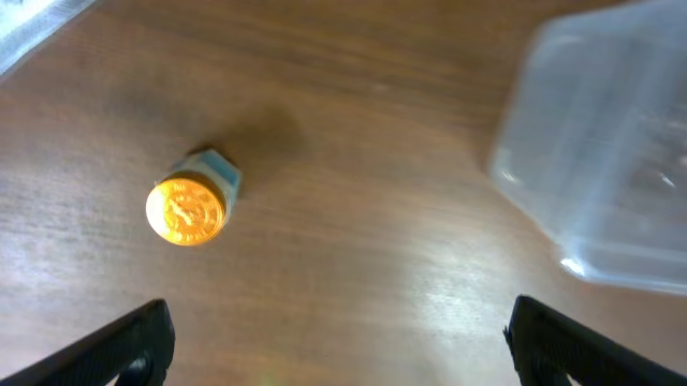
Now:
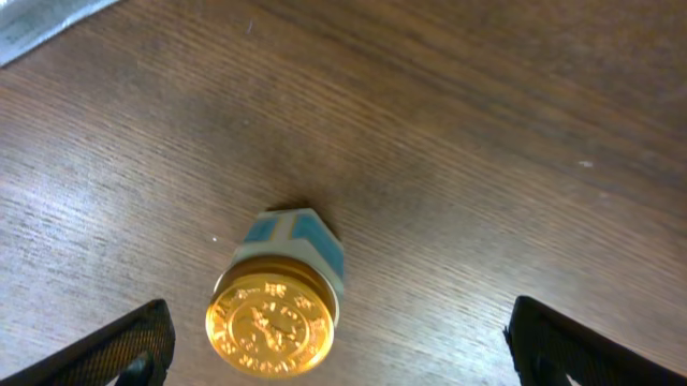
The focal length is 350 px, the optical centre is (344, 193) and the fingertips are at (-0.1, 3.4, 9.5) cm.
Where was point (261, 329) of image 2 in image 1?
[180, 213]
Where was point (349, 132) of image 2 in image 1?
[224, 95]
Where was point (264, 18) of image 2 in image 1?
[149, 32]
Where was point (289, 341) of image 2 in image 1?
[197, 219]
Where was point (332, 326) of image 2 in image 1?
[221, 208]
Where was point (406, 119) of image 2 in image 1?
[259, 80]
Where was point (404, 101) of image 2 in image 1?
[254, 69]
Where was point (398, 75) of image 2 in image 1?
[246, 53]
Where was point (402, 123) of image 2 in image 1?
[257, 83]
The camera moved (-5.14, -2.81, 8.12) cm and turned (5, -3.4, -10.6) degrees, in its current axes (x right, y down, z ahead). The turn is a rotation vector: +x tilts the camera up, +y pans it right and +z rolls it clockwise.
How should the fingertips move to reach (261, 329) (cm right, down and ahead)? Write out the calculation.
Same point in image 1: (180, 213)
Lens distortion: small
With the camera's turn undone = (180, 213) rotated by (-5, 3.4, 10.6) degrees = (200, 215)
Disparity in y = 215 - 329 = -114 px
Pixels from centre = 215 - 193 = 22 px
Depth = (focal length * move down - pixels from centre * move ahead) / disparity = (350 * (-2.81) - 22 * 8.12) / (-114) = (-983.5 - 178.64) / (-114) = -1162.14 / (-114) = 10.2 cm
Right of the camera = (x - centre x) * depth / focal length = (261 - 344) * 10.2 / 350 = -2.4 cm
Down from the camera = (y - centre y) * depth / focal length = (329 - 193) * 10.2 / 350 = 4.0 cm
Offset = (right, down, depth) - fingertips = (-2.4, 4.0, 10.2) - (-0.1, 3.4, 9.5) = (-2.3, 0.6, 0.7) cm
Between the fingers? maybe
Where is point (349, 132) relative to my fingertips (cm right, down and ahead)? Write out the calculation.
Same point in image 1: (224, 95)
Lens distortion: small
With the camera's turn undone = (224, 95) rotated by (-5, 3.4, 10.6) degrees = (265, 111)
Disparity in x = 265 - 349 = -84 px
Pixels from centre = 265 - 344 = -79 px
Depth = (focal length * move right - pixels from centre * move ahead) / disparity = (350 * (-5.14) - (-79) * 8.12) / (-84) = (-1799 - (-641.48)) / (-84) = -1157.52 / (-84) = 13.8 cm
Right of the camera = (x - centre x) * depth / focal length = (349 - 344) * 13.8 / 350 = 0.2 cm
Down from the camera = (y - centre y) * depth / focal length = (132 - 193) * 13.8 / 350 = -2.4 cm
Offset = (right, down, depth) - fingertips = (0.2, -2.4, 13.8) - (-0.1, 3.4, 9.5) = (0.3, -5.8, 4.3) cm
Between the fingers? no
